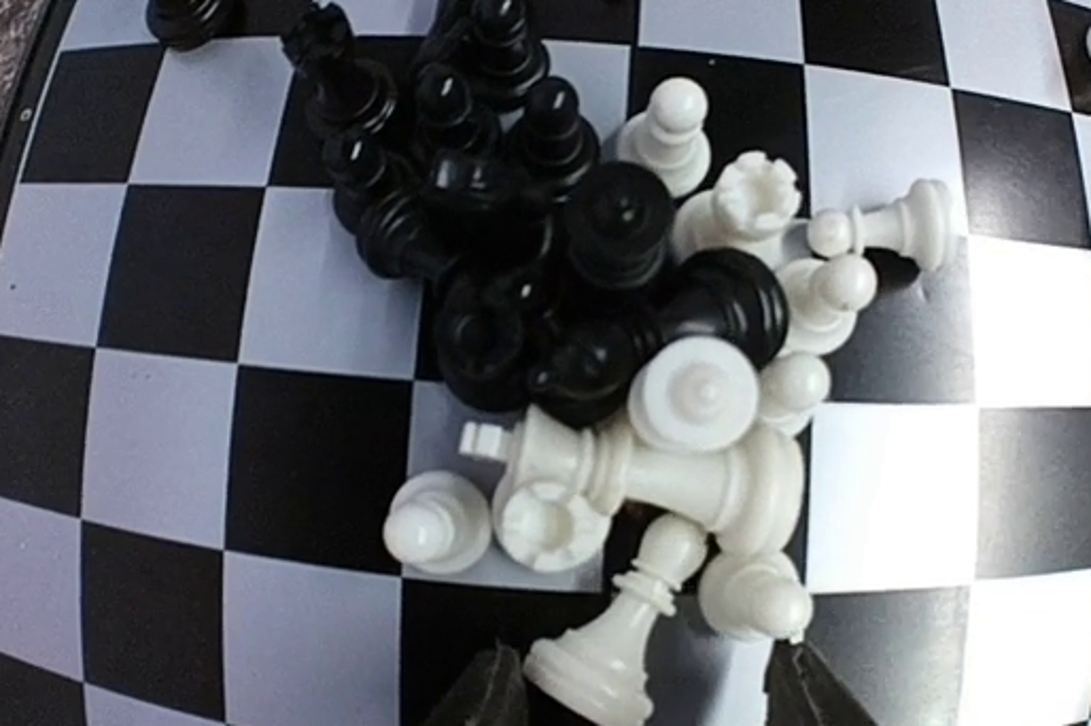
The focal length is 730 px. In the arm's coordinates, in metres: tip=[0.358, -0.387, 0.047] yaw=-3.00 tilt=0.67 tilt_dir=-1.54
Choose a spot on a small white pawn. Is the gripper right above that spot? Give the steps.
Small white pawn: at (663, 141)
Going straight down, the gripper lands at: (646, 679)
Offset right in the image ≈ 0.003 m
Offset up in the image ≈ 0.078 m
Image right, in the arm's axes = (cos(yaw), sin(yaw)) = (cos(-3.00), sin(-3.00)) = (-0.990, -0.141)
Image up, in the arm's axes = (-sin(yaw), cos(yaw)) = (0.141, -0.990)
Move = offset right * image right + offset up * image up = 0.003 * (-0.990, -0.141) + 0.078 * (0.141, -0.990) = (0.008, -0.078) m
Goal = tip + move = (0.358, -0.387) + (0.008, -0.078) = (0.366, -0.465) m
Length of the move = sqrt(0.008^2 + (-0.078)^2) = 0.078 m
Lined up (within 0.02 m)? 0.078 >= 0.02, so no
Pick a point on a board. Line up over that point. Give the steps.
Board: at (206, 398)
Going straight down, the gripper lands at: (646, 679)
Offset right in the image ≈ -0.073 m
Offset up in the image ≈ 0.041 m
Image right, in the arm's axes = (cos(yaw), sin(yaw)) = (cos(-3.00), sin(-3.00)) = (-0.990, -0.141)
Image up, in the arm's axes = (-sin(yaw), cos(yaw)) = (0.141, -0.990)
Move = offset right * image right + offset up * image up = -0.073 * (-0.990, -0.141) + 0.041 * (0.141, -0.990) = (0.078, -0.030) m
Goal = tip + move = (0.358, -0.387) + (0.078, -0.030) = (0.436, -0.417) m
Length of the move = sqrt(0.078^2 + (-0.030)^2) = 0.084 m
Already lined up (within 0.02 m)? 0.084 >= 0.02, so no
